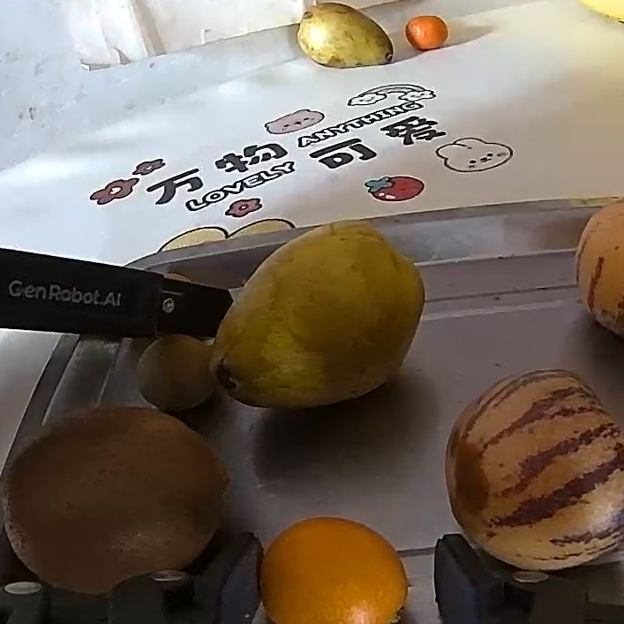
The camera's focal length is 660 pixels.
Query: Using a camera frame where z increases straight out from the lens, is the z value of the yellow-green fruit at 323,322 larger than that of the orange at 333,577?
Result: Yes
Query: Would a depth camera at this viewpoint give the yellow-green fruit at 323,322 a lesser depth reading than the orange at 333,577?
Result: No
